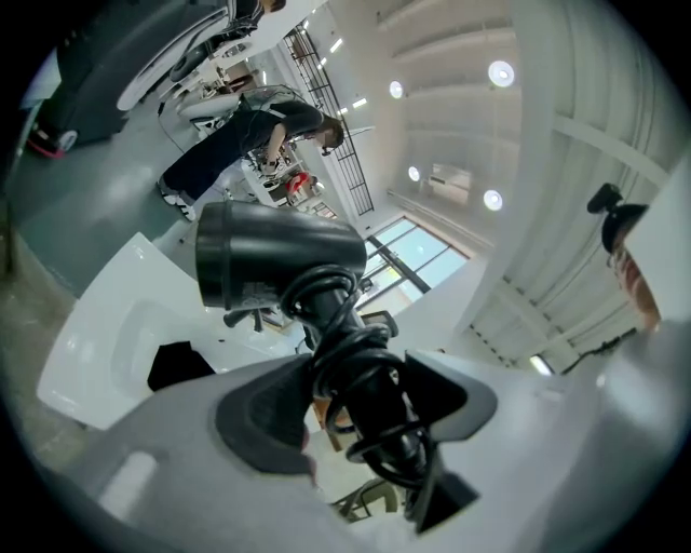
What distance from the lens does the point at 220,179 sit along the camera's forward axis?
1.896m

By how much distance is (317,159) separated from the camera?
5.018 meters

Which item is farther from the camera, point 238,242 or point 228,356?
point 228,356

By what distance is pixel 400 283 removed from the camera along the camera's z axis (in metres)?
5.135

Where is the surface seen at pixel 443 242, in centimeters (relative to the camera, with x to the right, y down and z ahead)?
(328.9, -116.7, 543.4)

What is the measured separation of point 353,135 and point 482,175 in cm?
445.0

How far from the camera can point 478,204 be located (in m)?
4.228

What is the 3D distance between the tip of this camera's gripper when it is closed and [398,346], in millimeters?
4170

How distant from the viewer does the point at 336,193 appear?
595.6 cm

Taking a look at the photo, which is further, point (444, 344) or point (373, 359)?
point (444, 344)

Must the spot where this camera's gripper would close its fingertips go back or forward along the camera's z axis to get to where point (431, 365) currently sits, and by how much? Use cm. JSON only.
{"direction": "back", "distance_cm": 2.8}

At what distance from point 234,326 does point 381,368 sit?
561 mm

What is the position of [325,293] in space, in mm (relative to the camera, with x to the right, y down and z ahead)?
(-20, 14, 119)

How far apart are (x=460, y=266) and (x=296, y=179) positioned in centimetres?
523.5

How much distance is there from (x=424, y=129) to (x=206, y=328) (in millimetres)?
7008

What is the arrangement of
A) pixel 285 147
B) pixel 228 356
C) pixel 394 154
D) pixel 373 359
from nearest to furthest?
pixel 373 359, pixel 228 356, pixel 285 147, pixel 394 154

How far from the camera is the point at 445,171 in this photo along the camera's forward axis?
14.158 ft

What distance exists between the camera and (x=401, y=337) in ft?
12.635

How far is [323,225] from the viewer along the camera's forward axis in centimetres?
13.0

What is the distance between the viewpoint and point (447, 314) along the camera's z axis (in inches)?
148.83

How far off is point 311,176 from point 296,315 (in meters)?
3.896

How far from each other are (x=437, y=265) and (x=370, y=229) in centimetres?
291.7

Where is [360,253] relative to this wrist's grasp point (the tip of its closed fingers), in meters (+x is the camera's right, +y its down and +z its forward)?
(-0.002, -0.072, 0.029)

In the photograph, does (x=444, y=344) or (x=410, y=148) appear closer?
(x=444, y=344)

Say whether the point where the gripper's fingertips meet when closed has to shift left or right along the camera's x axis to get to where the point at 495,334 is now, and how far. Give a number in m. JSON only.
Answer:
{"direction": "right", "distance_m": 2.981}

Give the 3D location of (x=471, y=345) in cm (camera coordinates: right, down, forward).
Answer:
(281.7, 168.3, 319.7)

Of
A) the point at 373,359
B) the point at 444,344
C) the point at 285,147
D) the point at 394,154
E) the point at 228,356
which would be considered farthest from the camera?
the point at 394,154
